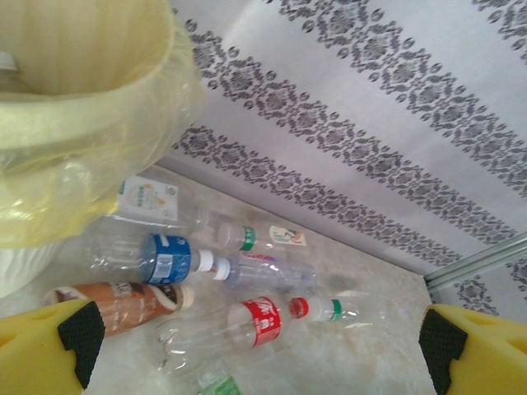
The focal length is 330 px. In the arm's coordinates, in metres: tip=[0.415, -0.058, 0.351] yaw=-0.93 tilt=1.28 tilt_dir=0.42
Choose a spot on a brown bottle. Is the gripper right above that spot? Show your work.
Brown bottle: at (116, 300)
Where the gripper would land: below the image
Gap right in the image ≈ 0.011 m
Gap up in the image ≈ 0.114 m
Image right, in the arm's axes = (cos(yaw), sin(yaw)) = (cos(-0.93), sin(-0.93)) = (0.598, -0.802)
Image up, in the arm's axes = (-sin(yaw), cos(yaw)) = (0.802, 0.598)
Move = gap right * image right + gap up * image up = 0.011 * (0.598, -0.802) + 0.114 * (0.802, 0.598) = (0.098, 0.059) m
Target = tip + move = (0.415, -0.058) + (0.098, 0.059) = (0.513, 0.001) m
Length of the move = sqrt(0.098^2 + 0.059^2) = 0.114 m
Lined up (within 0.02 m)? 0.114 >= 0.02, so no
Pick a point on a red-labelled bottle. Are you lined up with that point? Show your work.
Red-labelled bottle: at (262, 319)
Where the gripper would land: below the image
Gap right in the image ≈ 0.193 m
Gap up in the image ≈ 0.135 m
Image right, in the arm's axes = (cos(yaw), sin(yaw)) = (cos(-0.93), sin(-0.93)) = (0.598, -0.802)
Image up, in the arm's axes = (-sin(yaw), cos(yaw)) = (0.802, 0.598)
Move = gap right * image right + gap up * image up = 0.193 * (0.598, -0.802) + 0.135 * (0.802, 0.598) = (0.224, -0.074) m
Target = tip + move = (0.415, -0.058) + (0.224, -0.074) = (0.639, -0.132) m
Length of the move = sqrt(0.224^2 + (-0.074)^2) = 0.236 m
Lined up (within 0.02 m)? 0.236 >= 0.02, so no
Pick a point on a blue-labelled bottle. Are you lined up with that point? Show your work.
Blue-labelled bottle: at (169, 259)
Where the gripper would land: below the image
Gap right in the image ≈ 0.055 m
Gap up in the image ≈ 0.177 m
Image right, in the arm's axes = (cos(yaw), sin(yaw)) = (cos(-0.93), sin(-0.93)) = (0.598, -0.802)
Image up, in the arm's axes = (-sin(yaw), cos(yaw)) = (0.802, 0.598)
Move = gap right * image right + gap up * image up = 0.055 * (0.598, -0.802) + 0.177 * (0.802, 0.598) = (0.175, 0.062) m
Target = tip + move = (0.415, -0.058) + (0.175, 0.062) = (0.590, 0.004) m
Length of the move = sqrt(0.175^2 + 0.062^2) = 0.186 m
Lined up (within 0.02 m)? 0.186 >= 0.02, so no
